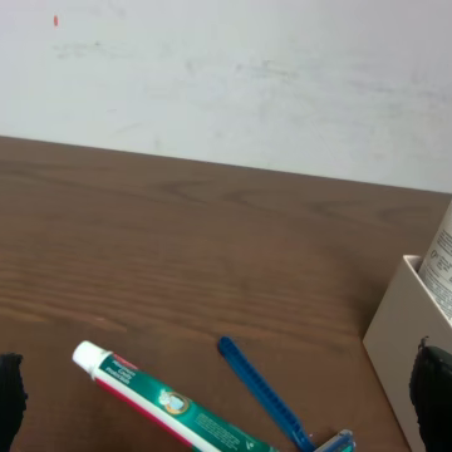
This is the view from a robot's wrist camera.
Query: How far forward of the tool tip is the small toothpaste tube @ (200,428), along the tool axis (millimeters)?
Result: Approx. 97 millimeters
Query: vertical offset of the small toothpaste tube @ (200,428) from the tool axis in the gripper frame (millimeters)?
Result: Down by 147 millimeters
